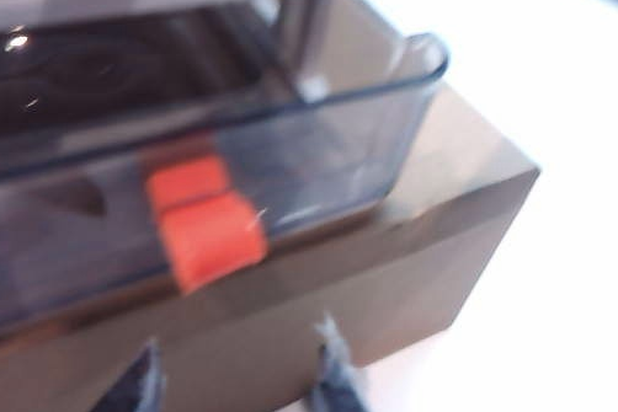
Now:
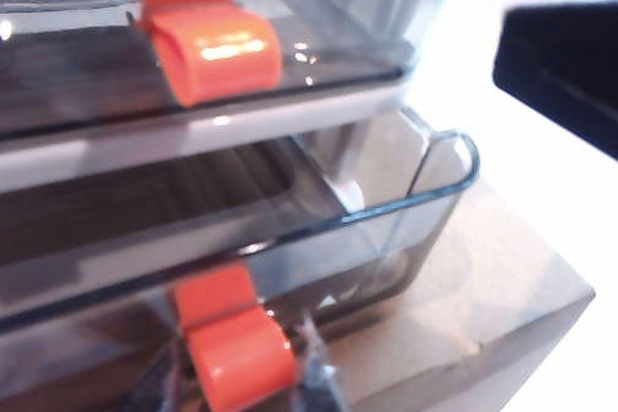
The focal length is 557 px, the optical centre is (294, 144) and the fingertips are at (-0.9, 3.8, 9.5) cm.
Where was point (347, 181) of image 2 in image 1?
[312, 73]
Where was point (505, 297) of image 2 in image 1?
[454, 169]
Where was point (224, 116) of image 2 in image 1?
out of view
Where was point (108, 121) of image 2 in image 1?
out of view
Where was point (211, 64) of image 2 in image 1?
out of view
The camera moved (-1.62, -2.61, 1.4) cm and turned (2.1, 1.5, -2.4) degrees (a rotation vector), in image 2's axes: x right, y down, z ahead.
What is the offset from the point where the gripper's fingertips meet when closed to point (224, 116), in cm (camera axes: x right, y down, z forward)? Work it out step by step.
Match in image 1: out of view, so can't triangulate
Estimated depth ~ 10.7 cm
Right of the camera = (x - centre x) * depth / focal length = (224 - 294) * 10.7 / 557 = -1.3 cm
Down from the camera = (y - centre y) * depth / focal length = (116 - 144) * 10.7 / 557 = -0.5 cm
Offset = (right, down, depth) - fingertips = (-1.3, -0.5, 10.7) - (-0.9, 3.8, 9.5) = (-0.4, -4.3, 1.2) cm
Is that point where the fingertips would close? no
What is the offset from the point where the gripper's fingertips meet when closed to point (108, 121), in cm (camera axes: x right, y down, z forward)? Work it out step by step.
Match in image 1: out of view, so can't triangulate
Estimated depth ~ 9.8 cm
Right of the camera = (x - centre x) * depth / focal length = (108 - 294) * 9.8 / 557 = -3.3 cm
Down from the camera = (y - centre y) * depth / focal length = (121 - 144) * 9.8 / 557 = -0.4 cm
Offset = (right, down, depth) - fingertips = (-3.3, -0.4, 9.8) - (-0.9, 3.8, 9.5) = (-2.4, -4.2, 0.3) cm
Is that point where the fingertips would close? no
